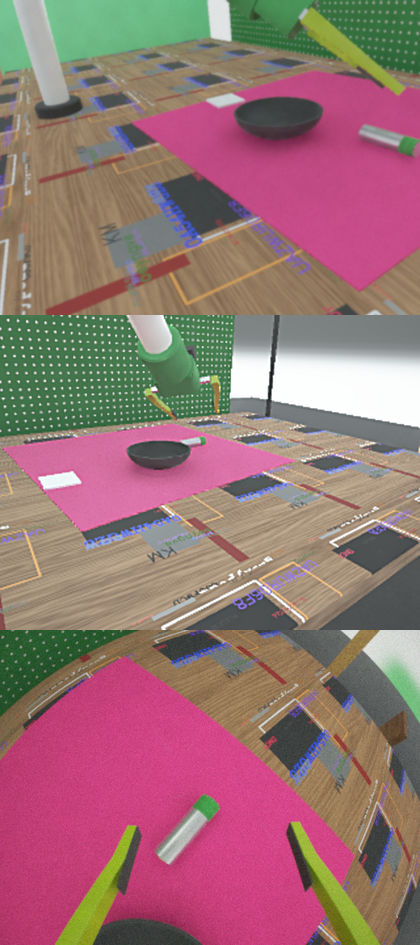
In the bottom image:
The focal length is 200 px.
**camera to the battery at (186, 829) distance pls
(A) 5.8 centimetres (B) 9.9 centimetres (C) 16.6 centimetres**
C

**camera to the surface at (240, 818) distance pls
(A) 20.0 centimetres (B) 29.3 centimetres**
A

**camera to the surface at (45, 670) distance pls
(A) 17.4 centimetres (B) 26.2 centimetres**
B

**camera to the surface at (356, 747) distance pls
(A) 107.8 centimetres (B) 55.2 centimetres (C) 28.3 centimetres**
C

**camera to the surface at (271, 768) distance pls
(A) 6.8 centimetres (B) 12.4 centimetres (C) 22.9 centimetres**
C

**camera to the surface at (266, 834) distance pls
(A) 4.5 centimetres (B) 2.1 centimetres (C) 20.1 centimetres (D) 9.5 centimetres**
C

